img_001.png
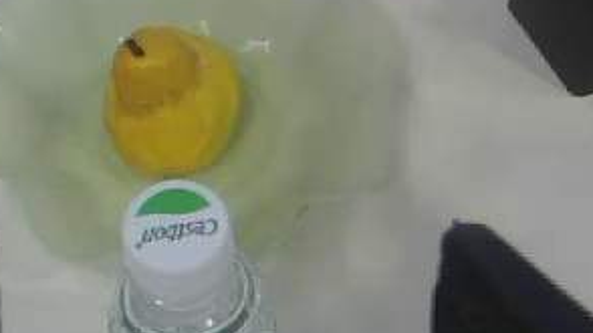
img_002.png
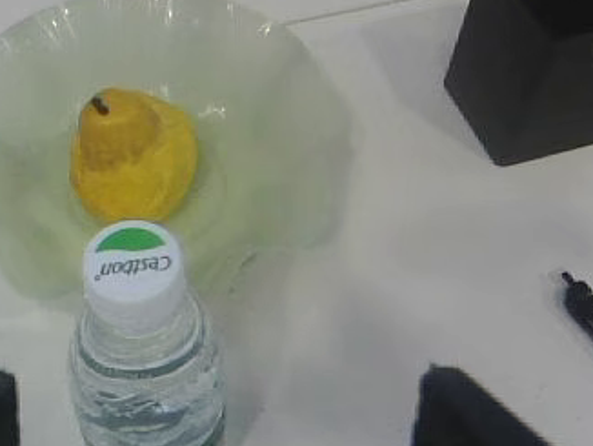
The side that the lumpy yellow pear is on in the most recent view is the left.
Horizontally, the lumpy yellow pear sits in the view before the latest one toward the left.
